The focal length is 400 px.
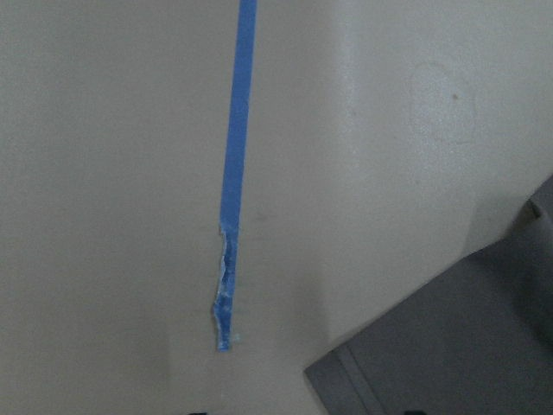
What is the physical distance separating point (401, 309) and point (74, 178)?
0.576ft

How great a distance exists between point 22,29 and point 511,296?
0.972 feet

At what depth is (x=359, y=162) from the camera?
0.21 m

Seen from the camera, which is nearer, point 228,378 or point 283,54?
point 228,378

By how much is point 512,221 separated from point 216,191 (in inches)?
6.24

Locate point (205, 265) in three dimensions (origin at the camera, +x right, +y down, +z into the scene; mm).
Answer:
(-35, 27, 197)

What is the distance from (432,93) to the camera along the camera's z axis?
22.9cm

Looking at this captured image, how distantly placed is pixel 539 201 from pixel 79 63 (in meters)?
0.26

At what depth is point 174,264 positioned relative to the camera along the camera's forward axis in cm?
19.6

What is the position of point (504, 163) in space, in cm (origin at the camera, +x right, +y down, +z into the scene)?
(12.6, -2.6, 22.3)

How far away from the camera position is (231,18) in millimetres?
230

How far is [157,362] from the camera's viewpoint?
0.607 feet

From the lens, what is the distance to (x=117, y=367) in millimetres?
183

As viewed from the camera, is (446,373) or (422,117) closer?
(446,373)

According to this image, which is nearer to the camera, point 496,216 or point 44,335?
point 44,335

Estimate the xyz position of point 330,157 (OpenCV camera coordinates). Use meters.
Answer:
(0.029, -0.028, 0.215)

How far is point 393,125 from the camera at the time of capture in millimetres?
222

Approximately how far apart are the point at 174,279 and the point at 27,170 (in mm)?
93

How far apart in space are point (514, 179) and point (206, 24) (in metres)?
0.19

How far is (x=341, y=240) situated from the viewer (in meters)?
0.20

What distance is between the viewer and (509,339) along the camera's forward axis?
0.657ft
